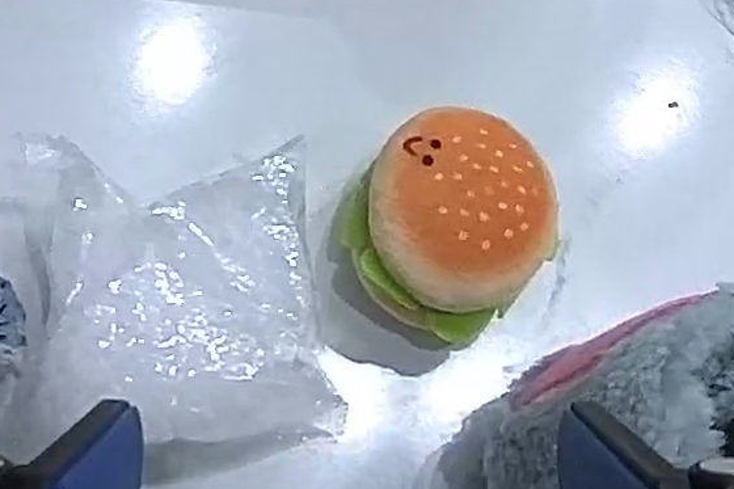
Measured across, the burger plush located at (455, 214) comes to 4.8 cm.
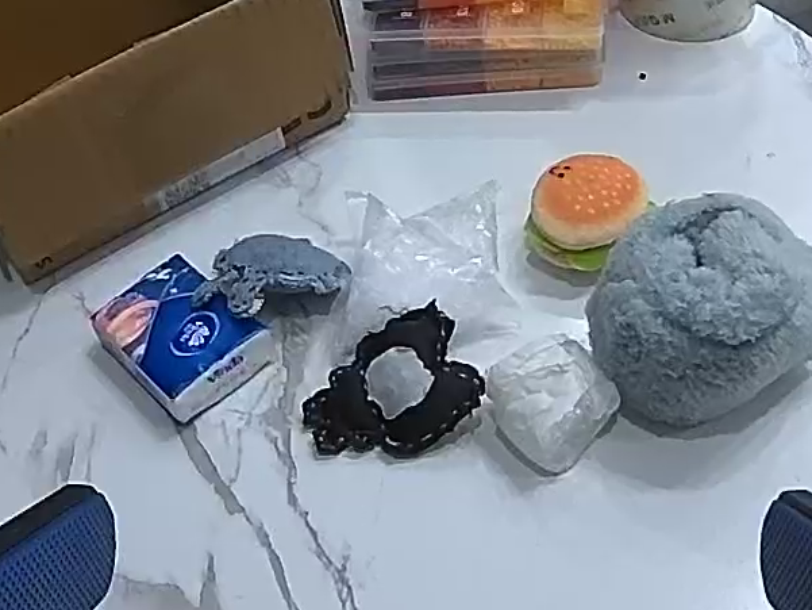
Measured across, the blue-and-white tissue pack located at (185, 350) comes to 5.0 cm.
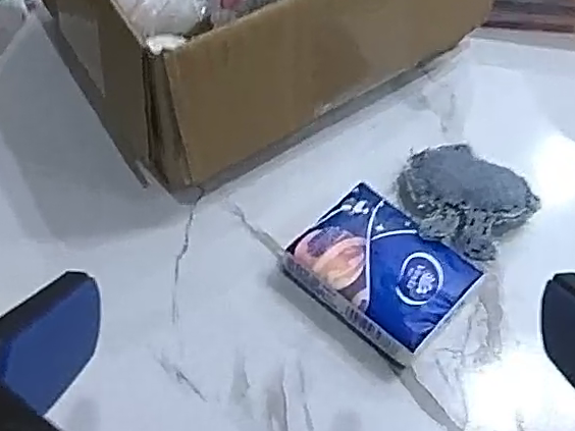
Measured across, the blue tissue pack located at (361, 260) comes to 7.1 cm.
